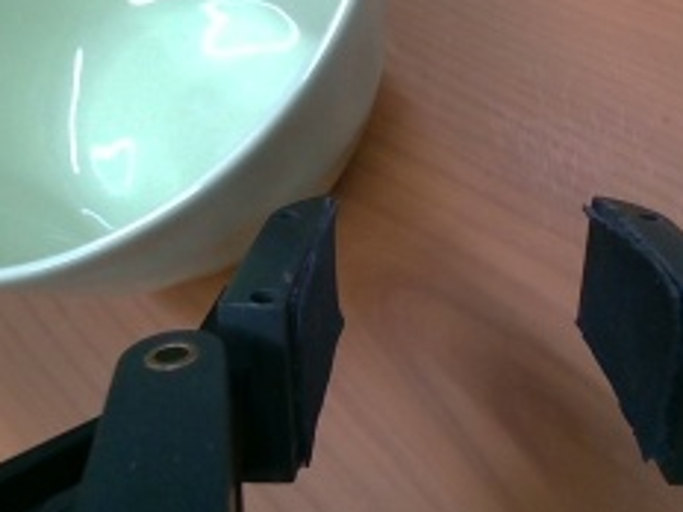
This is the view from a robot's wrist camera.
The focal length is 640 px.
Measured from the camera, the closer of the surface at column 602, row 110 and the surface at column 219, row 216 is the surface at column 219, row 216.
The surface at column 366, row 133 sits 159 millimeters from the camera.
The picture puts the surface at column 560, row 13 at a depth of 153 millimeters.
